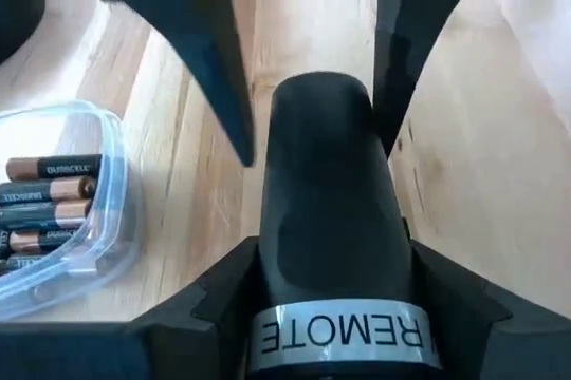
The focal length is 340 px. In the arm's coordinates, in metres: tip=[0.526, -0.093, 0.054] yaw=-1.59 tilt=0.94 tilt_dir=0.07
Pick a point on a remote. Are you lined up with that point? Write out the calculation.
Remote: pixel (336, 223)
Where the gripper would land if lowered straight down: (327, 252)
Offset right in the image ≈ 0.004 m
Offset up in the image ≈ -0.003 m
Image right, in the arm's axes = (cos(yaw), sin(yaw)) = (cos(-1.59), sin(-1.59)) = (-0.019, -1.000)
Image up, in the arm's axes = (-sin(yaw), cos(yaw)) = (1.000, -0.019)
Move = offset right · image right + offset up · image up = 0.004 · (-0.019, -1.000) + (-0.003) · (1.000, -0.019) = (-0.003, -0.004) m
New position = tip + move = (0.526, -0.093) + (-0.003, -0.004) = (0.523, -0.097) m
Distance to move = √((-0.003)² + (-0.004)²) = 0.005 m
Lined up (within 0.02 m)? 0.005 < 0.02, so yes
